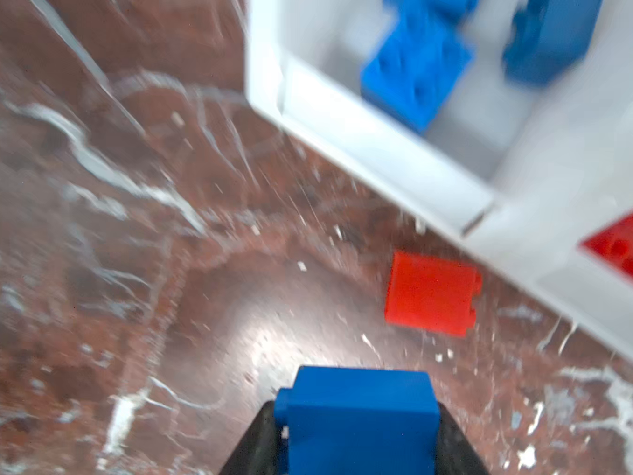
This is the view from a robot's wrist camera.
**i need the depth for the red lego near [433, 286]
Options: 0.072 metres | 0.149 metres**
0.149 metres

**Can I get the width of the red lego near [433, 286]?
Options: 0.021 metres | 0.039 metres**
0.039 metres

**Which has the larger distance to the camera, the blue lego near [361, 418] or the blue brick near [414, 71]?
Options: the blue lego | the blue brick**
the blue brick

